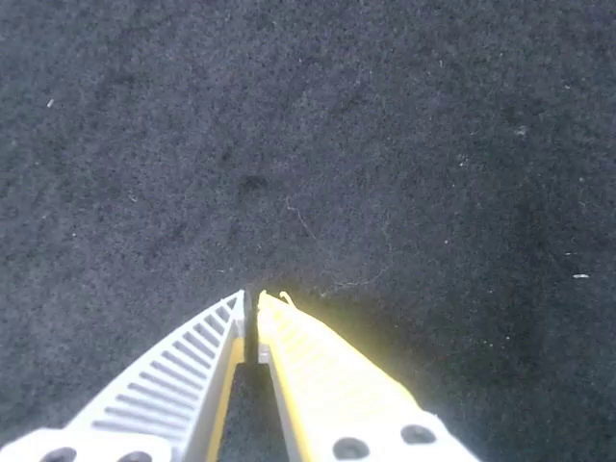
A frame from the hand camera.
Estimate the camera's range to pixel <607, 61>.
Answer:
Pixel <607, 61> is at a depth of 15.1 cm.
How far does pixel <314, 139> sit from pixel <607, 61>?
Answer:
The Euclidean distance from pixel <607, 61> to pixel <314, 139> measures 10.5 cm.
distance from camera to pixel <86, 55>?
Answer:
Measured from the camera, pixel <86, 55> is 15.4 cm away.
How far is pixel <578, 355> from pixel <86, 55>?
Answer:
In the real scene, pixel <578, 355> and pixel <86, 55> are separated by 19.4 cm, point to point.
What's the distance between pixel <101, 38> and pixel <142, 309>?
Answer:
The Euclidean distance from pixel <101, 38> to pixel <142, 309> measures 9.5 cm.
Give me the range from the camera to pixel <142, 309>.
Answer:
The z-distance from the camera to pixel <142, 309> is 14.6 cm.
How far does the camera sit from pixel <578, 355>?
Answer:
The distance from the camera to pixel <578, 355> is 14.2 cm.
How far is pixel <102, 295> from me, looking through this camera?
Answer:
By my estimate, pixel <102, 295> is 14.7 cm from the camera.
